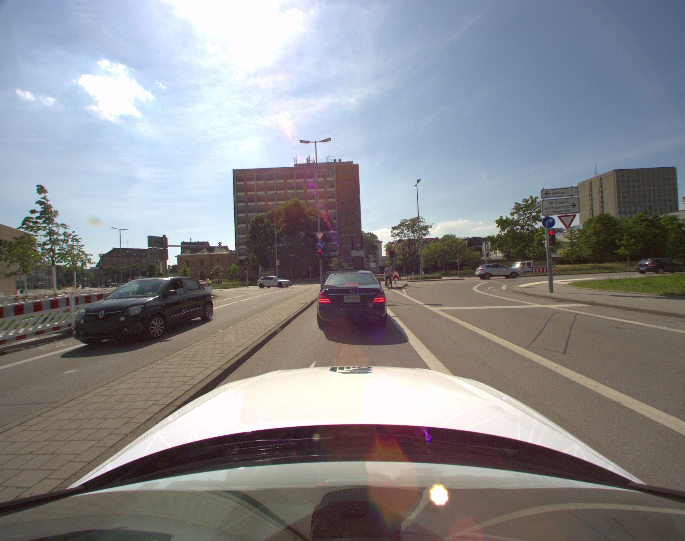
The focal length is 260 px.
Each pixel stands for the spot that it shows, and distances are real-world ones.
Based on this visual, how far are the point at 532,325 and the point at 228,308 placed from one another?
11590 millimetres

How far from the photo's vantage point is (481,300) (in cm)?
1174

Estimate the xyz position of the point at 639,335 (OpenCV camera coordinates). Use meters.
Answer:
(6.25, 1.39, 5.48)

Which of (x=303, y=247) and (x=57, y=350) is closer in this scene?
(x=57, y=350)

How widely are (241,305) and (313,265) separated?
47.8 meters

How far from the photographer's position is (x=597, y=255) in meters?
53.0

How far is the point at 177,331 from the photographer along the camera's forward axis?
23.2 ft

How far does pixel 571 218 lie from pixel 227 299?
775 inches

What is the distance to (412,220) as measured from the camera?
71.9 meters

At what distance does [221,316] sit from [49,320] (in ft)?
28.1

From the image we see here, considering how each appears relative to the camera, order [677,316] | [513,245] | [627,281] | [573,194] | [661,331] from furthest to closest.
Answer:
[513,245]
[627,281]
[573,194]
[677,316]
[661,331]

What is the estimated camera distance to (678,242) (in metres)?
51.1

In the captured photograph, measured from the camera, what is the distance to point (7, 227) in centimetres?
2554

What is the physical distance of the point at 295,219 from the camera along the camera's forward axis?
59.4 metres

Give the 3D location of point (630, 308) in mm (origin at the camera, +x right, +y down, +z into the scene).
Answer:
(9322, 1277, 8422)

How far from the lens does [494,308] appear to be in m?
9.47

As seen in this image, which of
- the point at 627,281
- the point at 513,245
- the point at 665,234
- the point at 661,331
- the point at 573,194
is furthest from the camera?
the point at 665,234

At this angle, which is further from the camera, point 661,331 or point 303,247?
point 303,247

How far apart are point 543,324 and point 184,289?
10540 mm

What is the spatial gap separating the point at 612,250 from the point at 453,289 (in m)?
57.2

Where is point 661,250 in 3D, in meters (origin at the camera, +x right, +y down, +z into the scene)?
(66.75, -3.85, 54.36)

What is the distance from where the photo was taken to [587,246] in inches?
2156
